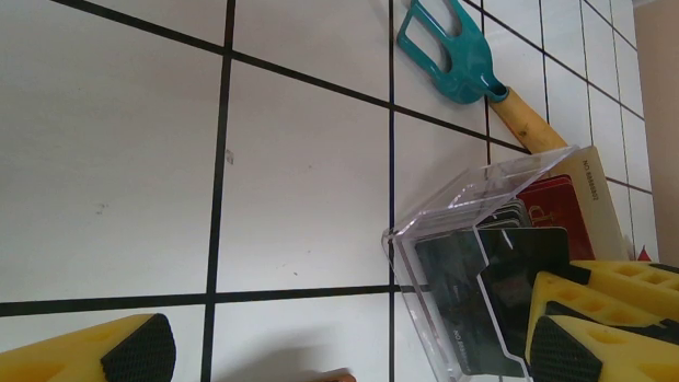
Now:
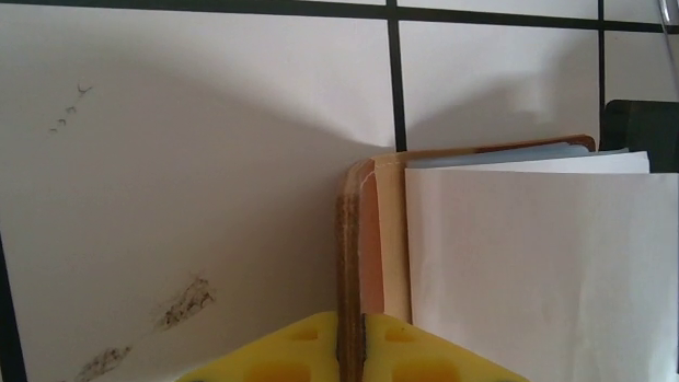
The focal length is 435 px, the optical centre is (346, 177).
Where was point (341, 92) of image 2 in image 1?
hidden
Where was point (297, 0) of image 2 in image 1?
[130, 296]
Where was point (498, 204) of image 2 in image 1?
out of view
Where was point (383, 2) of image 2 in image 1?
[204, 291]
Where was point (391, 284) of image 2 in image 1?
out of view
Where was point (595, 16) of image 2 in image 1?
[384, 283]
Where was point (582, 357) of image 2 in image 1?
out of view
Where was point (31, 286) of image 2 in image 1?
out of view
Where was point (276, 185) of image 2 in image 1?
out of view
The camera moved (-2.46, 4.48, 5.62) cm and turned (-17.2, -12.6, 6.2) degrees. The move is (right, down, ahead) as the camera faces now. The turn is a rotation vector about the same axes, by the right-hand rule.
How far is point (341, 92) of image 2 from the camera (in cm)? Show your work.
In image 1: hidden, so can't triangulate
Depth ~ 11.9 cm
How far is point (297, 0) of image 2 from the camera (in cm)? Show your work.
In image 1: (130, 296)
Lens distortion: small
With the camera's turn undone = (130, 296) rotated by (17.2, 12.6, -6.2) degrees = (251, 174)
Parallax in y = 174 - 0 = 174 px
Pixels from centre = 174 - 177 = -3 px
Depth = (focal length * move down - pixels from centre * move ahead) / parallax = (435 * 4.48 - (-3) * 5.62) / 174 = (1948.8 - (-16.86)) / 174 = 1965.66 / 174 = 11.3 cm
